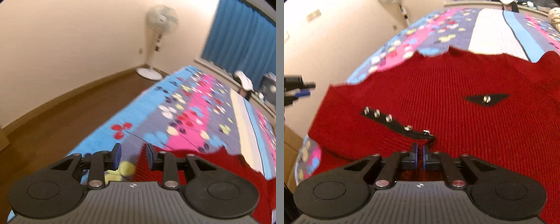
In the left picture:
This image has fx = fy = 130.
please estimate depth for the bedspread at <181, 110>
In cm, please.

roughly 47.9 centimetres

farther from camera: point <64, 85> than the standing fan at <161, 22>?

no

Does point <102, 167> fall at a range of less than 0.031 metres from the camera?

no

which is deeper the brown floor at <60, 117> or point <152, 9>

point <152, 9>

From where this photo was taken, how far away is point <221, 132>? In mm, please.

roughly 441 millimetres

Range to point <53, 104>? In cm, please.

roughly 97.2 centimetres

